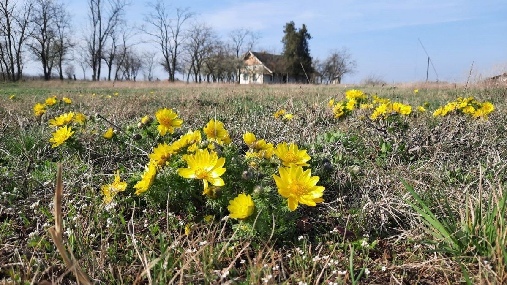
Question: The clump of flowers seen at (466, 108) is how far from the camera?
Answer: The camera is separated from the clump of flowers seen at (466, 108) by 1.29m.

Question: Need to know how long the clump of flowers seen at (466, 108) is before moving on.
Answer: In real life, the clump of flowers seen at (466, 108) is about 0.22m long.

